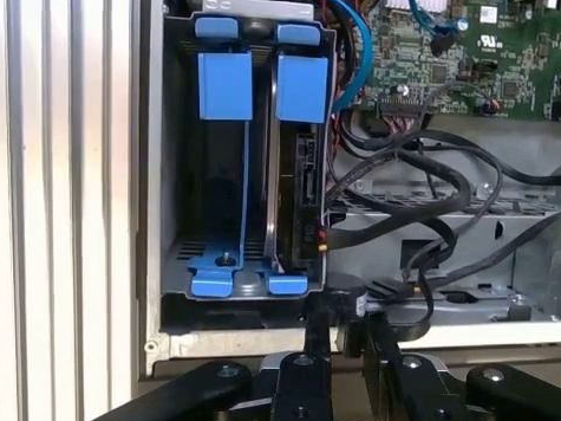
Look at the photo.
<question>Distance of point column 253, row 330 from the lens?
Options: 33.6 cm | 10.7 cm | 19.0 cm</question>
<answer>19.0 cm</answer>
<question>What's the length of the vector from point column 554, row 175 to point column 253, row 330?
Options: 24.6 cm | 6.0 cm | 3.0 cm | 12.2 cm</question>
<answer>24.6 cm</answer>
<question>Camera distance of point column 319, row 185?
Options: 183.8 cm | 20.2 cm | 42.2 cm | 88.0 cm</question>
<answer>20.2 cm</answer>
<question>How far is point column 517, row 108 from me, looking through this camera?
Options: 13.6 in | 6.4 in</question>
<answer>13.6 in</answer>
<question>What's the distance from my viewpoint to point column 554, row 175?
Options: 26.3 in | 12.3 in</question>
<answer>12.3 in</answer>
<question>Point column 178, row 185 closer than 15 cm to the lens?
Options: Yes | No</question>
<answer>No</answer>
